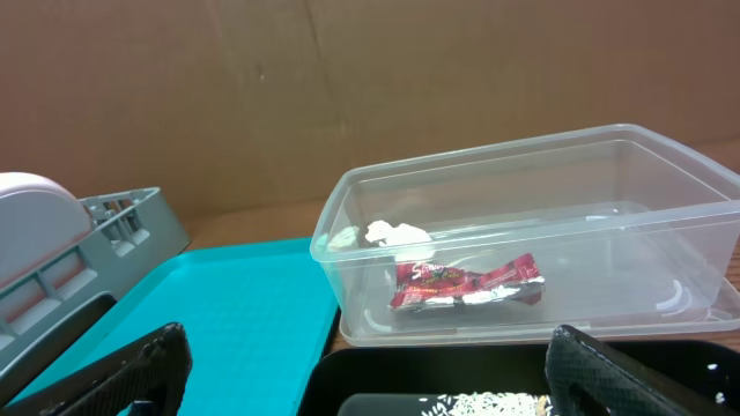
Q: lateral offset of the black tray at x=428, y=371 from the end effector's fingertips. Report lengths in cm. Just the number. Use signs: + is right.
4.4

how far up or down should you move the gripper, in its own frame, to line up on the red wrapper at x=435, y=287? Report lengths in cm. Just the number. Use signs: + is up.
-12.3

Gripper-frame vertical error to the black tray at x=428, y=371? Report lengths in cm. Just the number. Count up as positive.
-15.1

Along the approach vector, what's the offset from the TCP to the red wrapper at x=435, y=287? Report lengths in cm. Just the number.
19.0

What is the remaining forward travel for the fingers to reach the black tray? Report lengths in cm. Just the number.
12.6

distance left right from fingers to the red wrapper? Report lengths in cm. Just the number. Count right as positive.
5.7

